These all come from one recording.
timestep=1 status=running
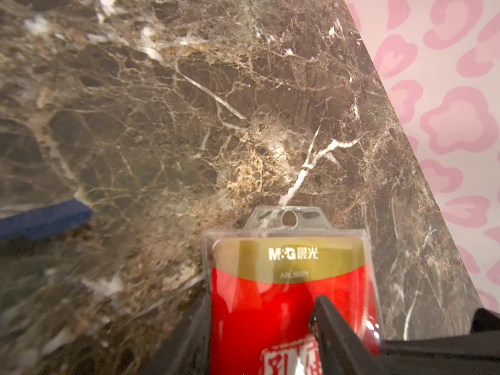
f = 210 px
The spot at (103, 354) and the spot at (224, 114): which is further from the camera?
spot at (224, 114)
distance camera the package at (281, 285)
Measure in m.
0.092
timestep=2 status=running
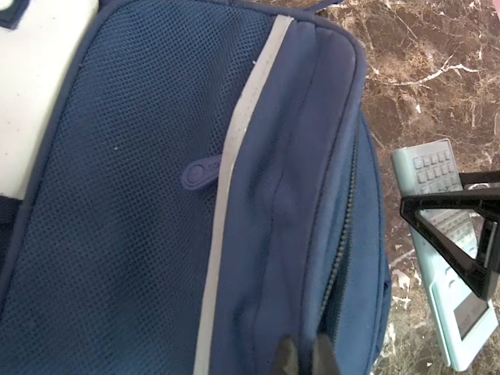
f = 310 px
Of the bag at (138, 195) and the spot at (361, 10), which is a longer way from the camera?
spot at (361, 10)
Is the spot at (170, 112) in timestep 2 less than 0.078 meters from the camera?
No.
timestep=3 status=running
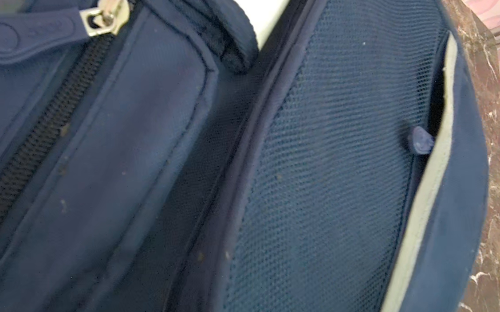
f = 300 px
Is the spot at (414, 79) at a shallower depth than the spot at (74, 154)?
No.
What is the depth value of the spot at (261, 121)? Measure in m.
0.107
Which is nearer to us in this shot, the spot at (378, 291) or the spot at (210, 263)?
spot at (210, 263)
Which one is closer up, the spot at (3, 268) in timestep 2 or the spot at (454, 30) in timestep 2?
spot at (3, 268) in timestep 2
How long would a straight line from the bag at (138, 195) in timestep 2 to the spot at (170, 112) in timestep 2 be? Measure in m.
0.040
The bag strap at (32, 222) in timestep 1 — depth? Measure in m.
0.078
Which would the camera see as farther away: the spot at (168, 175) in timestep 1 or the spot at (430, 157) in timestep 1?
spot at (430, 157) in timestep 1
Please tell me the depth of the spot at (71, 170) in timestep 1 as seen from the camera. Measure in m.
0.089
